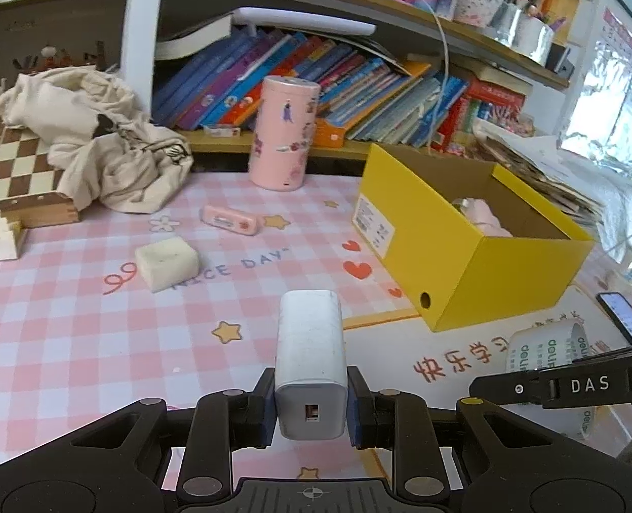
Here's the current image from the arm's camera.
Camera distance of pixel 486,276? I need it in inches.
13.6 in or so.
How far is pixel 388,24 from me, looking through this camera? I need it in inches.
It's roughly 27.7 in from the lens.
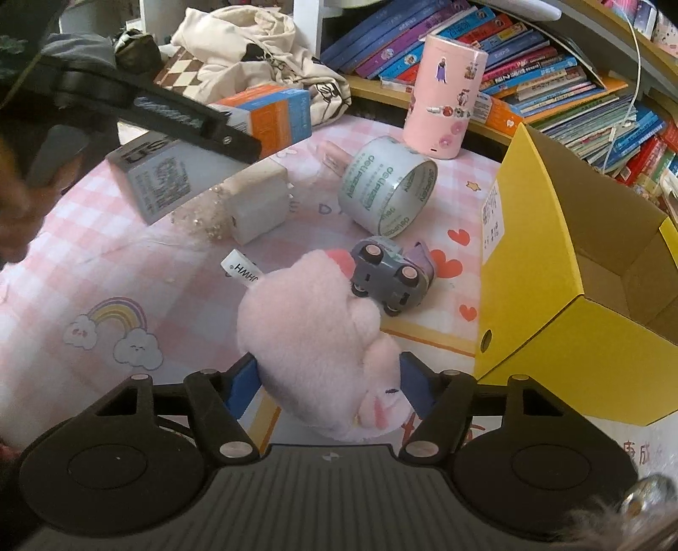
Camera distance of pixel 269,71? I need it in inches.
14.3 in or so.
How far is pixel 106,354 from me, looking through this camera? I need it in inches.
It's roughly 7.7 in from the lens.
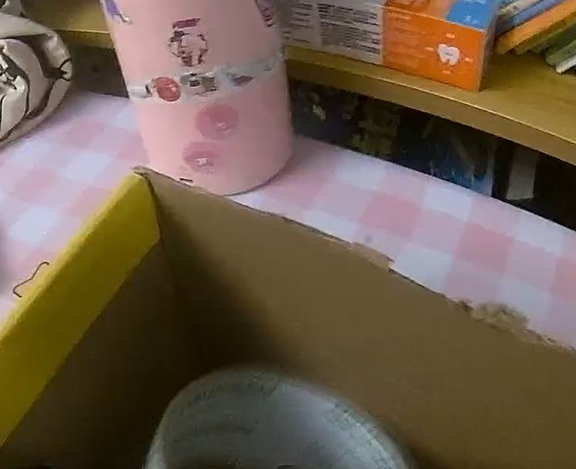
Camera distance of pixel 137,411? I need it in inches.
6.9 in or so.
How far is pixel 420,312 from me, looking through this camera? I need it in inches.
It's roughly 5.3 in from the lens.
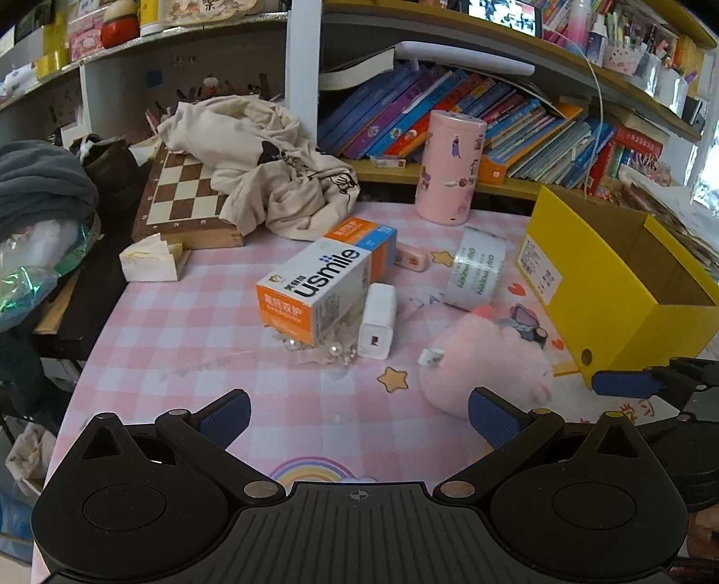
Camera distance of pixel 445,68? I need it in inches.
18.1 in or so.
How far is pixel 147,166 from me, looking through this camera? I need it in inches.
It's roughly 15.2 in from the lens.
